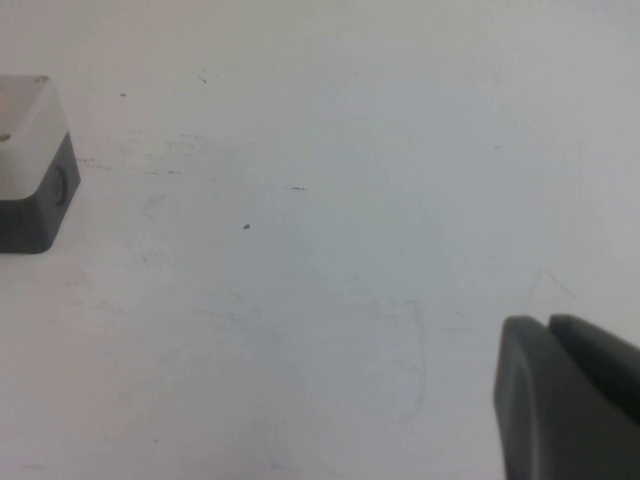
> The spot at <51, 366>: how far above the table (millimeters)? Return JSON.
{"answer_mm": 0}
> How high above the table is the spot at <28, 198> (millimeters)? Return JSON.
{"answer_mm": 35}
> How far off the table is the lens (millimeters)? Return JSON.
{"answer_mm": 219}
